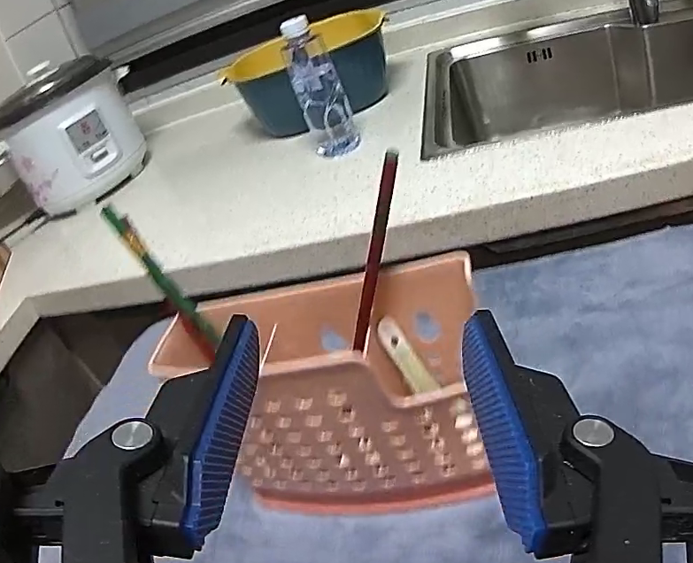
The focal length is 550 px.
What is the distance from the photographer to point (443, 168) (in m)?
0.563

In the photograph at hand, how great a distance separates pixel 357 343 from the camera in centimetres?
30.6

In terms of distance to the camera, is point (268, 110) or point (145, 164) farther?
point (145, 164)

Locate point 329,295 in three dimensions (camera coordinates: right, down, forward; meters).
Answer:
(-0.010, 0.008, 0.316)

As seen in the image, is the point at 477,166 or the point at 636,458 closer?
the point at 636,458

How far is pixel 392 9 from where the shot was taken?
3.158 feet

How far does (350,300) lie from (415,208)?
9.19 inches

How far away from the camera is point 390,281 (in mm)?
301

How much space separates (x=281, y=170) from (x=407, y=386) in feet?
1.503

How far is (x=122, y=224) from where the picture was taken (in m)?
0.322

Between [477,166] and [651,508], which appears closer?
[651,508]

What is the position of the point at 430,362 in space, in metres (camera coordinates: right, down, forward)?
(0.050, 0.050, 0.329)

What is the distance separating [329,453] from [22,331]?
1.845 ft

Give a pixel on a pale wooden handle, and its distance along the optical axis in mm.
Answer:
(408, 357), 318 mm

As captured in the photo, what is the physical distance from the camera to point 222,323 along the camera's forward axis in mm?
343

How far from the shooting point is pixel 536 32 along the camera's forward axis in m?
0.832

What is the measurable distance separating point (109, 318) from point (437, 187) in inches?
17.80

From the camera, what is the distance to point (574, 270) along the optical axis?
44.7 centimetres
